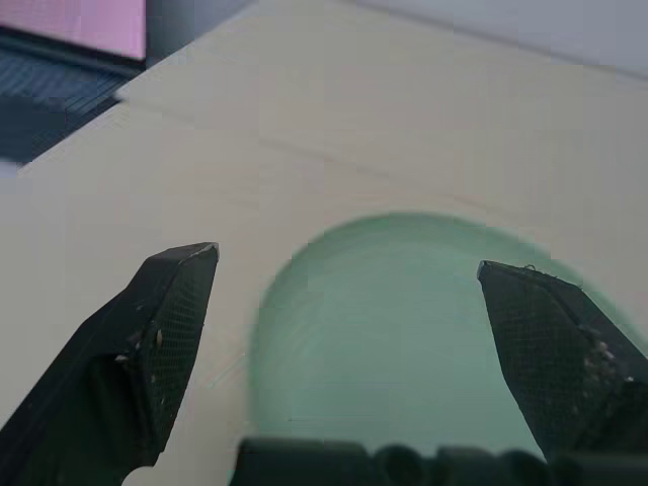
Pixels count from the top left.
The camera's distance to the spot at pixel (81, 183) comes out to 9.8 inches.
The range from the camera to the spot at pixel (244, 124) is 13.0 inches.
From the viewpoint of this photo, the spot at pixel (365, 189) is 11.2 inches away.
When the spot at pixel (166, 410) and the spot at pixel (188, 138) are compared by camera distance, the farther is the spot at pixel (188, 138).
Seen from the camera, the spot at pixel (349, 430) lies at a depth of 6.4 inches.
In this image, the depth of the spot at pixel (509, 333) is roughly 3.5 inches.
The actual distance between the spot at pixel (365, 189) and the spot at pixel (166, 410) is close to 9.1 inches.
